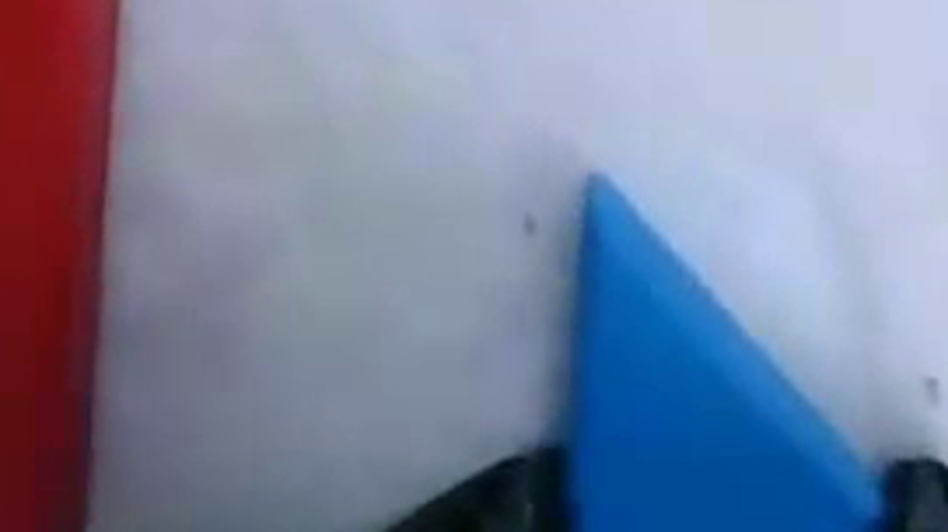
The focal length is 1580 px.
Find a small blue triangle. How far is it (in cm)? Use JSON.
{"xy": [718, 498], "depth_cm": 10.8}
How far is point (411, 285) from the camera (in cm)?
10.8
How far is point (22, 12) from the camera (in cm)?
9.3
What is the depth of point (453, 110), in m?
0.103
